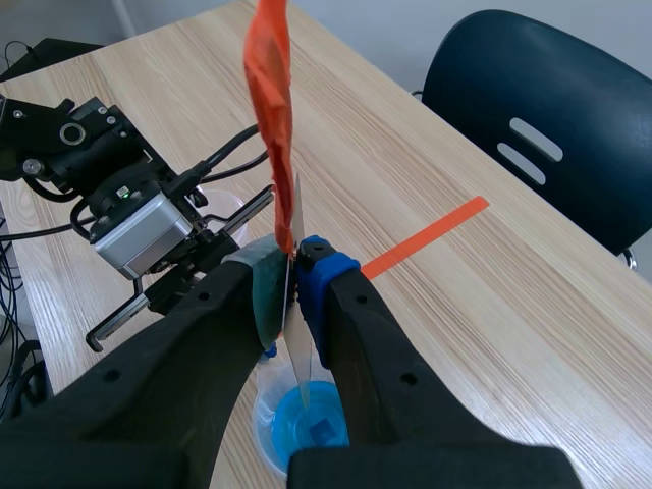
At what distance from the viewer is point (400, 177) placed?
1.819 ft

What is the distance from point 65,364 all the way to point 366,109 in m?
0.528

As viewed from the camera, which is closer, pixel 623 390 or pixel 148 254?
pixel 148 254

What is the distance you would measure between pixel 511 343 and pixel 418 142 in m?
0.313

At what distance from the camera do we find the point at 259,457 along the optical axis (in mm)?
375

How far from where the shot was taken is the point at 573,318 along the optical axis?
43.6 centimetres

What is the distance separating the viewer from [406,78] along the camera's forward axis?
3.425ft

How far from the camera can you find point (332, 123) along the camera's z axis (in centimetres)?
61.8

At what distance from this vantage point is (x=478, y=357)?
1.372ft

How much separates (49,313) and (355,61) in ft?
1.970

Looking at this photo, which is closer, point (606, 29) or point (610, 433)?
point (610, 433)

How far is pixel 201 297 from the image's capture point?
0.291ft

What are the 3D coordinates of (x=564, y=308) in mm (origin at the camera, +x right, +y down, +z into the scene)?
(260, 74, 443)

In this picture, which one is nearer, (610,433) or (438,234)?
(610,433)

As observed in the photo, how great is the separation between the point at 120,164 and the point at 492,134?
60.1 centimetres

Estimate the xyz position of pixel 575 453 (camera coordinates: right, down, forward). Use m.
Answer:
(0.226, 0.197, 0.366)

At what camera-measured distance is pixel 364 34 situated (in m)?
1.011

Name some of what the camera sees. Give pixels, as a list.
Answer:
- plate (297, 341)
